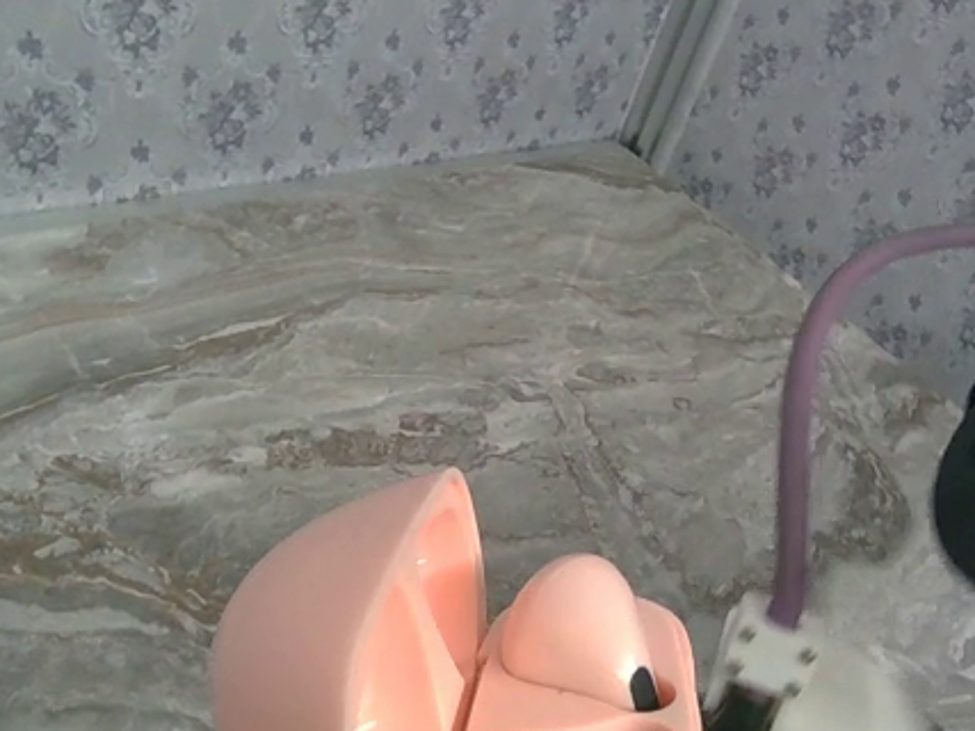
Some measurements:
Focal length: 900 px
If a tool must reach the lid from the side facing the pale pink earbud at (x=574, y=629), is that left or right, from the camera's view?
Right.

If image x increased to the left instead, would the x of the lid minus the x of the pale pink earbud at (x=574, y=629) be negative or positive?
Positive.

